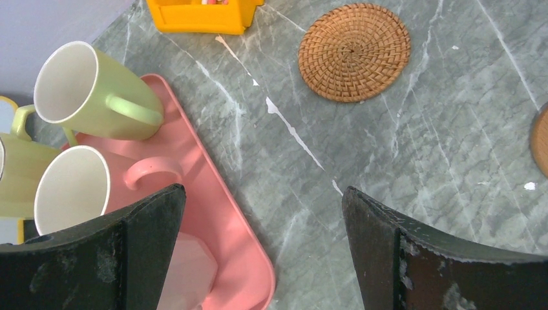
Q1. If the wrist camera were rolled a half turn about its viewing axis before the shot, which side of the pink cup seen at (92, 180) would the woven-textured disc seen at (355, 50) appear on, left or right?
A: left B: right
A1. A

Q2. If you read the photo like a line of Hebrew text, does the pink cup come before or after the middle?
A: after B: before
A2. A

Q3. From which side should air be blown at the orange-brown coaster seen at (539, 132) to move it away from the photo's middle, left or right?
A: left B: right
A3. A

Q4. If the image were mistakenly rotated 180 degrees, which side of centre would the orange-brown coaster seen at (539, 132) land on, right or left?
A: left B: right
A4. A

Q5. If the gripper was sweeping leftward in the camera view to line up with the woven-textured disc and stopped now, which describes its error, stopped short or overshot?
A: overshot B: stopped short
A5. A

